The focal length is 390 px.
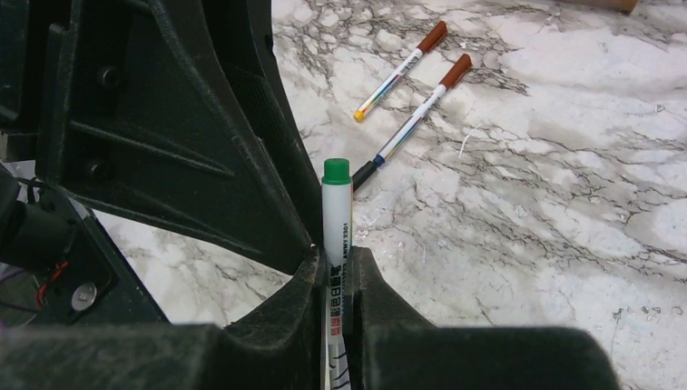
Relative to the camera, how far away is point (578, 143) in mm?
322

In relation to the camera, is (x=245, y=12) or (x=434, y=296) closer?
(x=245, y=12)

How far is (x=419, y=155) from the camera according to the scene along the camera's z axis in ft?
1.197

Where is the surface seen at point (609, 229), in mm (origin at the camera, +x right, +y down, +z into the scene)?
(201, 26, 286)

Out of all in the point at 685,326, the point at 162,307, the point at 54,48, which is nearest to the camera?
the point at 54,48

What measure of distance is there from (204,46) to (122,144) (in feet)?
0.128

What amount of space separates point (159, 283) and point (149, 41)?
329 millimetres

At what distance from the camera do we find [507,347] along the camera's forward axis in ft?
0.105

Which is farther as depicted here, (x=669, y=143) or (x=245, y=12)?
(x=669, y=143)

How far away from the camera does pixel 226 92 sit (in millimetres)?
120

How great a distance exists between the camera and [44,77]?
0.123 m

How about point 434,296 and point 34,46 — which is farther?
point 434,296

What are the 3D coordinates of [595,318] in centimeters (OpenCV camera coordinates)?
(17.7, 8.7, 26.4)

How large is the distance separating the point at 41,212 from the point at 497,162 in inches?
18.20

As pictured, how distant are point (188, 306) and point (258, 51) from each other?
299mm

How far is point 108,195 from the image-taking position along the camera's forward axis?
129 millimetres

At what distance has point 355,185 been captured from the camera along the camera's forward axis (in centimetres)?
36.4

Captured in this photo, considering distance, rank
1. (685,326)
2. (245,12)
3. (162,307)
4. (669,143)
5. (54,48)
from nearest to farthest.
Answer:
(54,48) → (245,12) → (685,326) → (669,143) → (162,307)

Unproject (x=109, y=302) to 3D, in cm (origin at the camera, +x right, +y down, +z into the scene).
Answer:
(-23.7, 10.9, 40.3)

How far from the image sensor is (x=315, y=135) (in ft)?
1.356

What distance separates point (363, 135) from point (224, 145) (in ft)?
0.922

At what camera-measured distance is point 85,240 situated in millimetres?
441

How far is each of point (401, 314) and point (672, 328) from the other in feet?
0.896
